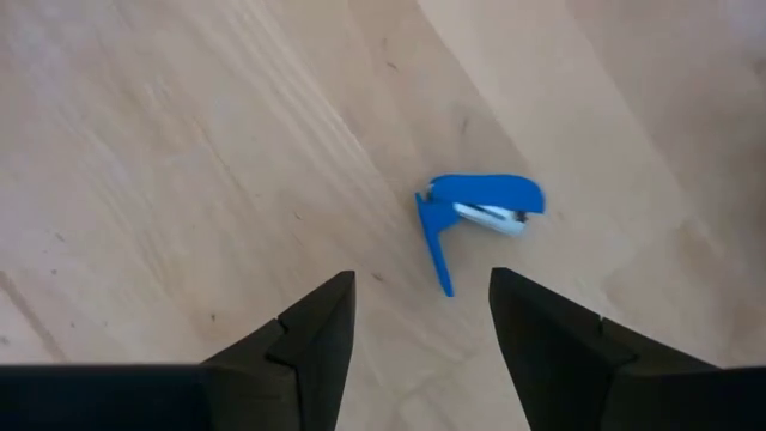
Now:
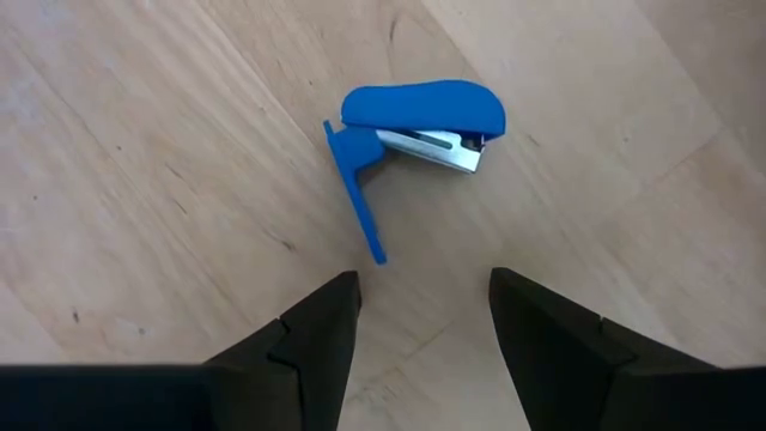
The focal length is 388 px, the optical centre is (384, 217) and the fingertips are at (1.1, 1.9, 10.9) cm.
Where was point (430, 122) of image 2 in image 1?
[495, 203]
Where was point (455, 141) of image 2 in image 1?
[507, 215]
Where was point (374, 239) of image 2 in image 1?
[445, 279]
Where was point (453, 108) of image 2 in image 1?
[510, 194]
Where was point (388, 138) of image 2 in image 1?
[461, 209]
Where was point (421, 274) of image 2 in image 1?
[473, 306]
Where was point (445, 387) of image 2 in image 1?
[483, 386]
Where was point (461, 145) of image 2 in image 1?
[511, 217]
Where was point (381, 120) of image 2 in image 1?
[460, 198]
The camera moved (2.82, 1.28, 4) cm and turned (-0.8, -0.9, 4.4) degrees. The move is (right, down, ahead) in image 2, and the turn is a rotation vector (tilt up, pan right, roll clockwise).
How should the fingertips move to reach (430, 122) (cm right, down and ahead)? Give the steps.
In image 1: (495, 203)
Lens distortion: small
With the camera's turn undone = (495, 203) rotated by (0.8, 0.9, -4.4) degrees = (500, 189)
Shift in x = 500 - 430 = 70 px
Pixels from centre = 500 - 384 = 116 px
Depth = (focal length · move right - pixels from centre · move ahead) / shift = (388 · 2.82 - 116 · 4) / 70 = (1094.16 - 464) / 70 = 630.16 / 70 = 9.0 cm
Right of the camera = (x - centre x) · depth / focal length = (430 - 384) · 9.0 / 388 = 1.1 cm
Down from the camera = (y - centre y) · depth / focal length = (122 - 217) · 9.0 / 388 = -2.2 cm
From the fingertips = (right, down, depth) - fingertips = (1.1, -2.2, 9.0) - (1.1, 1.9, 10.9) = (0.0, -4.1, -1.9) cm
Would closing now pinch that exact spot? no
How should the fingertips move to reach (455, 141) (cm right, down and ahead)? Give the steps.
In image 1: (507, 215)
Lens distortion: small
With the camera's turn undone = (507, 215) rotated by (0.8, 0.9, -4.4) degrees = (513, 200)
Shift in y = 200 - 141 = 59 px
Pixels from centre = 200 - 217 = -17 px
Depth = (focal length · move down - pixels from centre · move ahead) / shift = (388 · 1.28 - (-17) · 4) / 59 = (496.64 - (-68)) / 59 = 564.64 / 59 = 9.6 cm
Right of the camera = (x - centre x) · depth / focal length = (455 - 384) · 9.6 / 388 = 1.8 cm
Down from the camera = (y - centre y) · depth / focal length = (141 - 217) · 9.6 / 388 = -1.9 cm
From the fingertips = (right, down, depth) - fingertips = (1.8, -1.9, 9.6) - (1.1, 1.9, 10.9) = (0.7, -3.8, -1.3) cm
Would closing now pinch that exact spot? no
